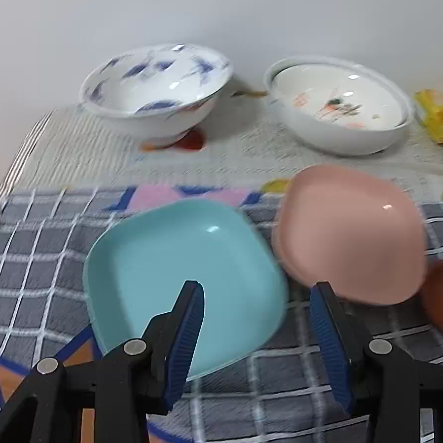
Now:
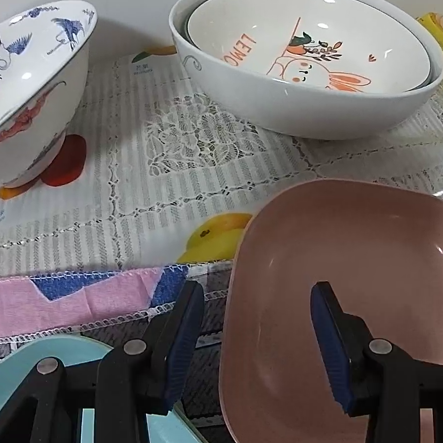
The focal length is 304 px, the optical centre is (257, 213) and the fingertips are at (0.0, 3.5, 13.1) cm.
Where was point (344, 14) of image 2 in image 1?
[361, 87]
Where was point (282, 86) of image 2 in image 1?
[320, 122]
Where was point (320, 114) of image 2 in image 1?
[337, 137]
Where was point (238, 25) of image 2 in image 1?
[301, 86]
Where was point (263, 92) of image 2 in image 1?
[309, 124]
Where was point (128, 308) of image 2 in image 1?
[229, 204]
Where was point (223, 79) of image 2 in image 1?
[288, 115]
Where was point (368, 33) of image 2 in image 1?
[373, 99]
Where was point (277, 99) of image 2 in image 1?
[317, 128]
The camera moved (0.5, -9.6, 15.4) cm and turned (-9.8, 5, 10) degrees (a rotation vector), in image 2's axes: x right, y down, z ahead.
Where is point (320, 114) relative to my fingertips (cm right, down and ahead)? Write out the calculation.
Match in image 1: (337, 137)
Lens distortion: small
Without the rotation = (337, 137) rotated by (9.8, -5, -10) degrees = (294, 69)
Disparity in y = 69 - 114 = -45 px
Pixels from centre = 69 - 213 = -144 px
Depth = (focal length × move down - pixels from centre × move ahead) / disparity = (304 × (-9.6) - (-144) × 15.4) / (-45) = (-2918.4 - (-2217.6)) / (-45) = -700.8 / (-45) = 15.6 cm
Right of the camera ≈ 3.4 cm
Down from the camera ≈ -5.4 cm
From the fingertips = (right, down, depth) - fingertips = (3.4, -5.4, 15.6) - (0.0, 3.5, 13.1) = (3.4, -8.9, 2.5) cm
Between the fingers? no
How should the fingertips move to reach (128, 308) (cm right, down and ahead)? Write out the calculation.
Match in image 1: (229, 204)
Lens distortion: large, but it has little effect on this depth
Without the rotation = (229, 204) rotated by (9.8, -5, -10) degrees = (195, 159)
Disparity in y = 159 - 308 = -149 px
Pixels from centre = 159 - 213 = -54 px
Depth = (focal length × move down - pixels from centre × move ahead) / disparity = (304 × (-9.6) - (-54) × 15.4) / (-149) = (-2918.4 - (-831.6)) / (-149) = -2086.8 / (-149) = 14.0 cm
Right of the camera ≈ -6.6 cm
Down from the camera ≈ 4.9 cm
From the fingertips = (right, down, depth) - fingertips = (-6.6, 4.9, 14.0) - (0.0, 3.5, 13.1) = (-6.6, 1.4, 0.9) cm
Between the fingers? no
